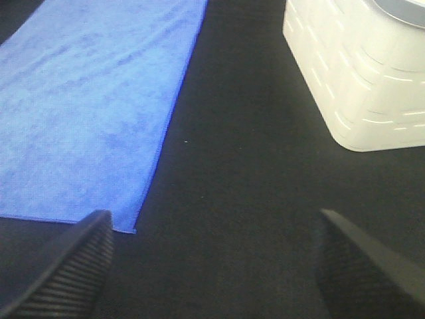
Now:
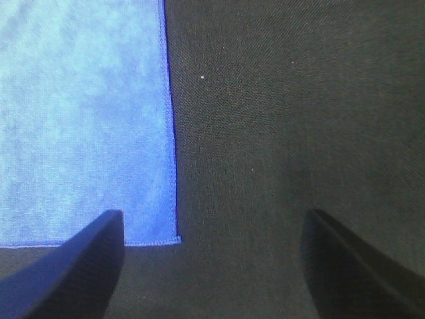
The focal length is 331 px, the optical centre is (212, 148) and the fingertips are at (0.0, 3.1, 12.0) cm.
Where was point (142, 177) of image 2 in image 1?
[122, 186]
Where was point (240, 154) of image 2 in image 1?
[196, 186]
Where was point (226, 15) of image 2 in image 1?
[213, 119]
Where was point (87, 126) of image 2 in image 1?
[95, 148]
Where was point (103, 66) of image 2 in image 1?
[123, 120]
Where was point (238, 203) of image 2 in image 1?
[185, 215]
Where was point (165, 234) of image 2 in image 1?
[125, 224]
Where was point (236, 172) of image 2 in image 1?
[190, 196]
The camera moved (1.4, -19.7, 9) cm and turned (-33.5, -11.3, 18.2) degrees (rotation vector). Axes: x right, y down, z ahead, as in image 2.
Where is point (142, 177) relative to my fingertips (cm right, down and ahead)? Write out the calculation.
In image 1: (122, 186)
Lens distortion: small
Corrected for the turn = (122, 186) rotated by (33.5, 11.3, -18.2) degrees = (170, 4)
Parallax in y = 4 - 177 = -173 px
Pixels from centre = 4 - 148 = -144 px
Depth = (focal length * move down - pixels from centre * move ahead) / parallax = (331 * (-19.7) - (-144) * 9) / (-173) = (-6520.7 - (-1296)) / (-173) = -5224.7 / (-173) = 30.2 cm
Right of the camera = (x - centre x) * depth / focal length = (142 - 212) * 30.2 / 331 = -6.4 cm
Down from the camera = (y - centre y) * depth / focal length = (177 - 148) * 30.2 / 331 = 2.6 cm
From the fingertips = (right, down, depth) - fingertips = (-6.4, 2.6, 30.2) - (0.0, 3.1, 12.0) = (-6.4, -0.5, 18.2) cm
Is that point where the fingertips would close? no
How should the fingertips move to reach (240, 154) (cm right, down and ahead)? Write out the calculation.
In image 1: (196, 186)
Lens distortion: small
Corrected for the turn = (196, 186) rotated by (33.5, 11.3, -18.2) degrees = (245, -26)
Parallax in y = -26 - 154 = -180 px
Pixels from centre = -26 - 148 = -174 px
Depth = (focal length * move down - pixels from centre * move ahead) / parallax = (331 * (-19.7) - (-174) * 9) / (-180) = (-6520.7 - (-1566)) / (-180) = -4954.7 / (-180) = 27.5 cm
Right of the camera = (x - centre x) * depth / focal length = (240 - 212) * 27.5 / 331 = 2.3 cm
Down from the camera = (y - centre y) * depth / focal length = (154 - 148) * 27.5 / 331 = 0.5 cm
From the fingertips = (right, down, depth) - fingertips = (2.3, 0.5, 27.5) - (0.0, 3.1, 12.0) = (2.3, -2.6, 15.5) cm
Is that point where the fingertips would close? no
